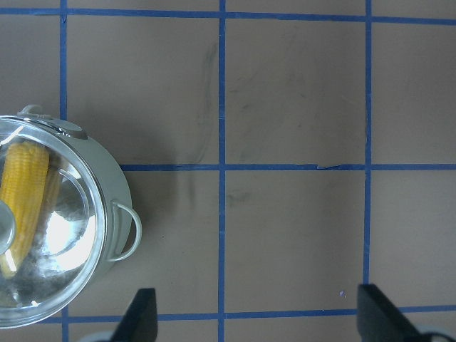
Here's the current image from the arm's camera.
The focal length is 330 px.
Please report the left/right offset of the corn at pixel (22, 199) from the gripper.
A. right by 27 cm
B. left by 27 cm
B
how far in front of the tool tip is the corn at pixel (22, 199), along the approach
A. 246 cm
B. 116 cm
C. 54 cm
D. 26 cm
D
